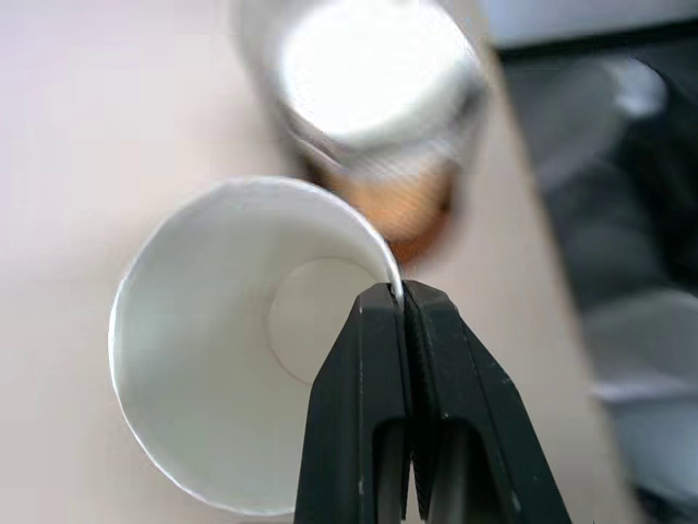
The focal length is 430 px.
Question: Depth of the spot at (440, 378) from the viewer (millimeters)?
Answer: 63mm.

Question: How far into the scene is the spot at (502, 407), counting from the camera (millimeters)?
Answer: 61mm.

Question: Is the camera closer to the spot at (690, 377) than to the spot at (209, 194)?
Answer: No.

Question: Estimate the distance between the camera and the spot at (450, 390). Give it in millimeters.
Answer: 62mm.

